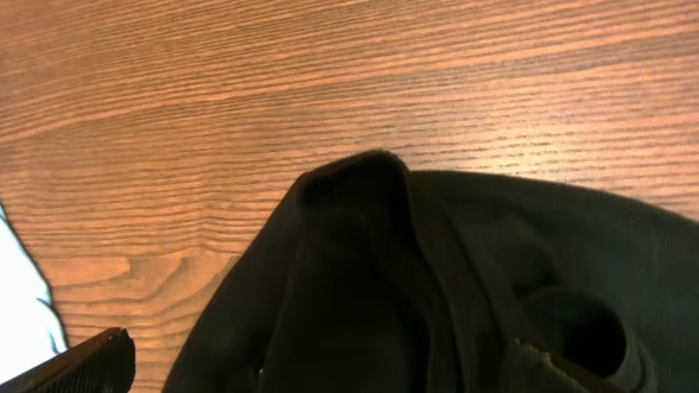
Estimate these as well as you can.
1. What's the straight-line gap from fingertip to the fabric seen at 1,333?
About 25.0 cm.
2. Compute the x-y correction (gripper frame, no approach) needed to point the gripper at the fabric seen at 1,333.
Left: 20.0 cm; down: 10.0 cm.
